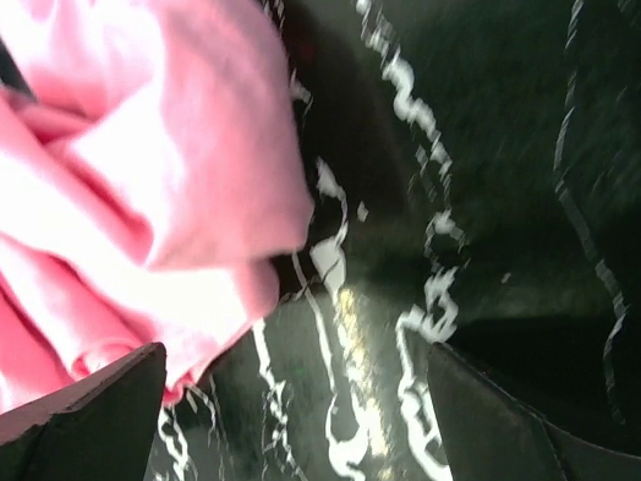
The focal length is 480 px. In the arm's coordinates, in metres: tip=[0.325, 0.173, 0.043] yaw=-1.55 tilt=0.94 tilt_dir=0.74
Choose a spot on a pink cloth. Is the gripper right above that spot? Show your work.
Pink cloth: at (104, 218)
Going straight down, the gripper lands at: (354, 334)
Error right in the image ≈ -0.062 m
Error up in the image ≈ 0.041 m
Image right, in the arm's axes = (cos(yaw), sin(yaw)) = (cos(-1.55), sin(-1.55)) = (0.021, -1.000)
Image up, in the arm's axes = (-sin(yaw), cos(yaw)) = (1.000, 0.021)
Move = error right × image right + error up × image up = -0.062 × (0.021, -1.000) + 0.041 × (1.000, 0.021) = (0.040, 0.063) m
New position = tip + move = (0.325, 0.173) + (0.040, 0.063) = (0.365, 0.236) m
Length of the move = √(0.040² + 0.063²) = 0.075 m
Lined up (within 0.02 m)? 0.075 ≥ 0.02, so no
